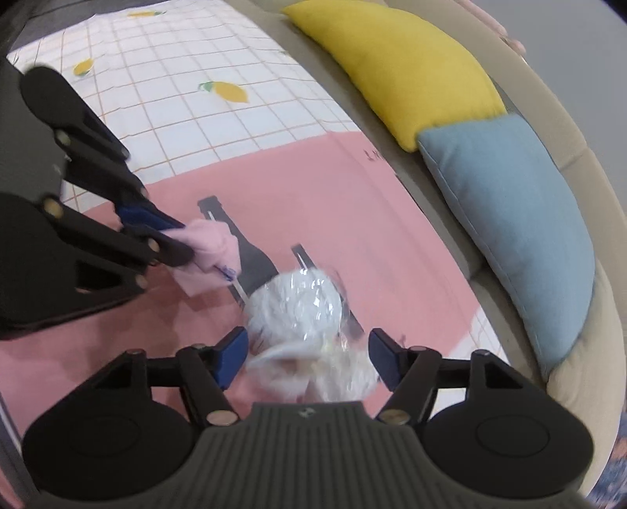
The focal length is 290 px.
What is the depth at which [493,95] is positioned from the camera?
0.466 meters

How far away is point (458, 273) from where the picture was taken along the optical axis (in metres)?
0.340

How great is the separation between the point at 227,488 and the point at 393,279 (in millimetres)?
274

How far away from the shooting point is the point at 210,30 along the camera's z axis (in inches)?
14.16

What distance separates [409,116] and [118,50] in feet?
1.448

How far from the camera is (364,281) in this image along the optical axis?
27.6 cm

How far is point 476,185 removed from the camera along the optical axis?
1.110 ft

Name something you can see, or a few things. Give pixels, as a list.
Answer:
- pale ribbon (282, 354)

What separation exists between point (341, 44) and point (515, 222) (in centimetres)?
39.2

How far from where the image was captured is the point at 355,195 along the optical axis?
31.6 centimetres

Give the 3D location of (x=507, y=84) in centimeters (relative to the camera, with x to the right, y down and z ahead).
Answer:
(67.2, -61.2, 69.0)

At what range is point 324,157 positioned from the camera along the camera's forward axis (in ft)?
1.058

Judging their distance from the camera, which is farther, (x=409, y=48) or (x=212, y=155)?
(x=409, y=48)

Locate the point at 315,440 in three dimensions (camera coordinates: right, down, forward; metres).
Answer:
(0.001, 0.034, 0.049)

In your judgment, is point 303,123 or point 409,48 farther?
point 409,48

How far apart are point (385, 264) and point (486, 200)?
0.184 metres

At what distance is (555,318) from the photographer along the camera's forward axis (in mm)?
314

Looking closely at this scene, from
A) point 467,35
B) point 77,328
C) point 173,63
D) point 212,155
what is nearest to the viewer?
point 77,328
